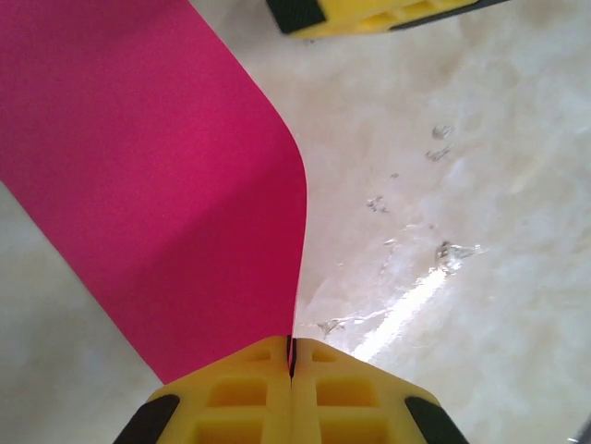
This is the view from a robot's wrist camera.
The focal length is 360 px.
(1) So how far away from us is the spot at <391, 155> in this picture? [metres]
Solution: 0.161 m from the camera.
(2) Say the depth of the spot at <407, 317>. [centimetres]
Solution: I'd say 15.8 cm.
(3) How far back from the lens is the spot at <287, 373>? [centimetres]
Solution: I'd estimate 7.2 cm.
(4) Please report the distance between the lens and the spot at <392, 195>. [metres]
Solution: About 0.160 m from the camera.
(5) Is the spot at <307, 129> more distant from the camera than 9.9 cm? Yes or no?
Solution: Yes.
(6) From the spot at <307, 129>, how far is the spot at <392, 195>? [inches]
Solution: 1.9 in
